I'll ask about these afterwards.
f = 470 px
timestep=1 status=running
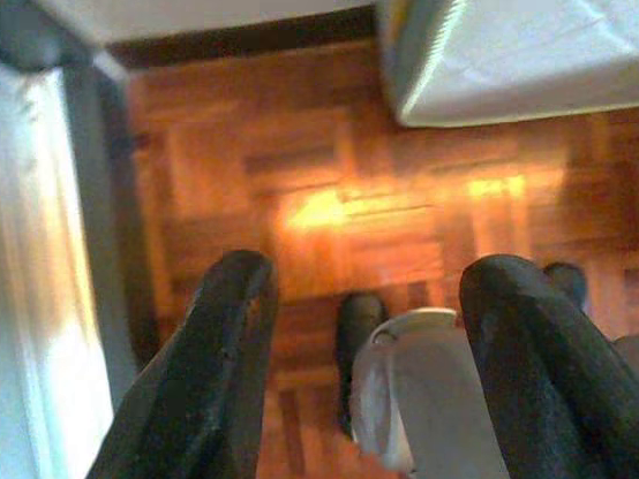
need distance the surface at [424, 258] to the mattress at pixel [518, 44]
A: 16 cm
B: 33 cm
B: 33 cm
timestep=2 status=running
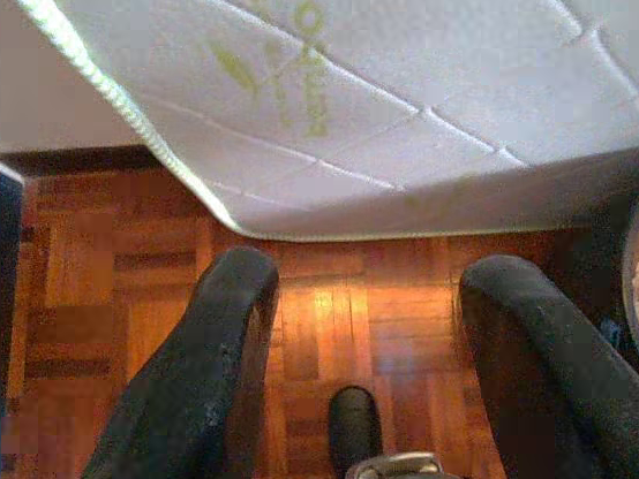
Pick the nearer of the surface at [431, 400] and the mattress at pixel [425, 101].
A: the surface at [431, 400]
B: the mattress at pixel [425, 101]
B: the mattress at pixel [425, 101]
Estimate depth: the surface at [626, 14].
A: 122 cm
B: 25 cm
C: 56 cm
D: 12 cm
B: 25 cm
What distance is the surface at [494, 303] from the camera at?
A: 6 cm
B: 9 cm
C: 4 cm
B: 9 cm
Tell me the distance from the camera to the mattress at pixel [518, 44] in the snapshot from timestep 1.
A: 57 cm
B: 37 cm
B: 37 cm
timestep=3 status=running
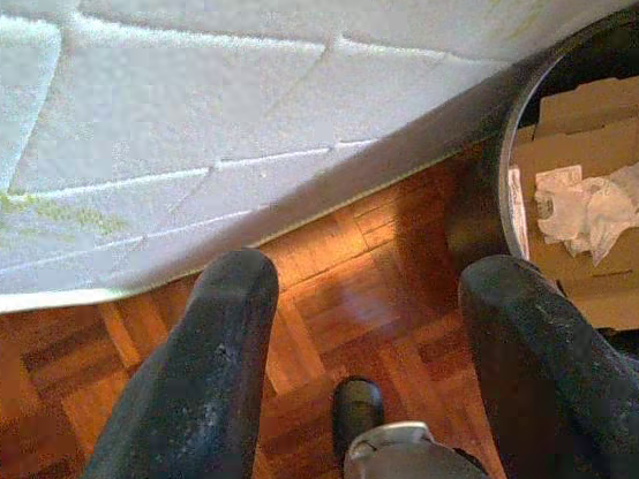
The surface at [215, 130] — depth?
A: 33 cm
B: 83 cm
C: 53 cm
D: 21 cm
D: 21 cm
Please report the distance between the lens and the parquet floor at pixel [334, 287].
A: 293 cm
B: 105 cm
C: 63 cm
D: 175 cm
C: 63 cm
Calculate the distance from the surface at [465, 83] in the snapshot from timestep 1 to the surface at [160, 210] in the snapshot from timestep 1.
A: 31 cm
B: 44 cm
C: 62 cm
B: 44 cm
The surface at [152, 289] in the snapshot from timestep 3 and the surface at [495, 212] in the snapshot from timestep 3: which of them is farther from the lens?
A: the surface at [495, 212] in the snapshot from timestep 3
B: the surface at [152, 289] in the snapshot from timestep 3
B: the surface at [152, 289] in the snapshot from timestep 3
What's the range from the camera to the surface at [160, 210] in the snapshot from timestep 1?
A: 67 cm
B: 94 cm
A: 67 cm
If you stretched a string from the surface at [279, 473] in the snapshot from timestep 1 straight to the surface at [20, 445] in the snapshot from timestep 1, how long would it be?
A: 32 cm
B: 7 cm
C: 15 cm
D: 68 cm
A: 32 cm
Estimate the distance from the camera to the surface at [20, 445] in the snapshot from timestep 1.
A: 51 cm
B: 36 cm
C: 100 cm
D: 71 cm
A: 51 cm
